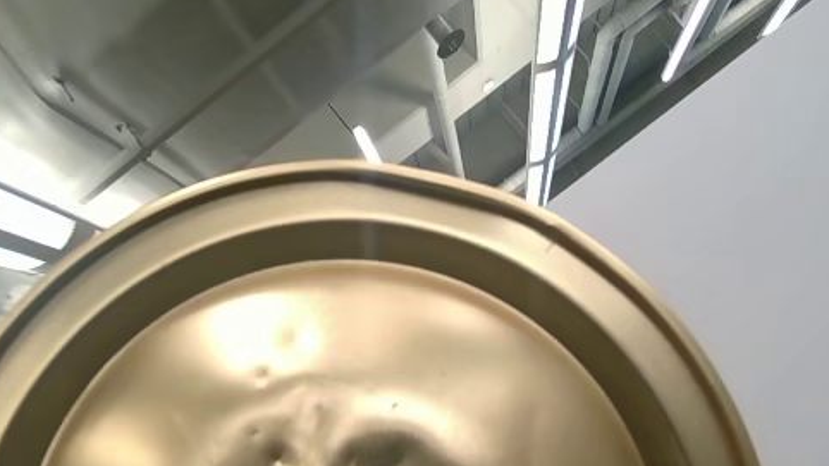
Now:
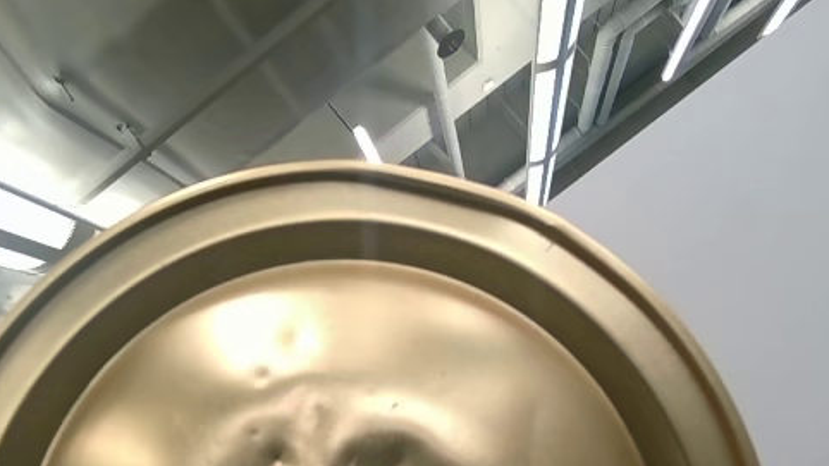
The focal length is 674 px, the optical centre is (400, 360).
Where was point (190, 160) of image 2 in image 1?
[189, 160]
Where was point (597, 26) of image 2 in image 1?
[597, 27]
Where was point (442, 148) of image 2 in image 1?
[442, 148]
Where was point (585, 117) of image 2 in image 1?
[585, 118]
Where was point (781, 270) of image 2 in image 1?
[782, 270]
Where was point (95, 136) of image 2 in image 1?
[95, 137]
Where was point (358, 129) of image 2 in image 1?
[358, 130]
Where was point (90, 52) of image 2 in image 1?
[90, 52]
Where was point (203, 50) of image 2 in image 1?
[203, 50]
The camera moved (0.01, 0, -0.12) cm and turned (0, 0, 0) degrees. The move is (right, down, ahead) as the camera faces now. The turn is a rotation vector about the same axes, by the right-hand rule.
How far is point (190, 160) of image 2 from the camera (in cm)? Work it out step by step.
Same point in image 1: (189, 160)
Lens distortion: small
Without the rotation = (189, 160) rotated by (0, 0, 0) degrees = (189, 160)
Shift in x = 189 - 190 = -1 px, too small to triangulate
Depth ≈ 231.2 cm
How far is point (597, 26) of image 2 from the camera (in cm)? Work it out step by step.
Same point in image 1: (597, 27)
Lens distortion: small
Without the rotation = (597, 27) rotated by (0, 0, 0) degrees = (597, 27)
Shift in y = 27 - 26 = 1 px, too small to triangulate
Depth ≈ 285.2 cm
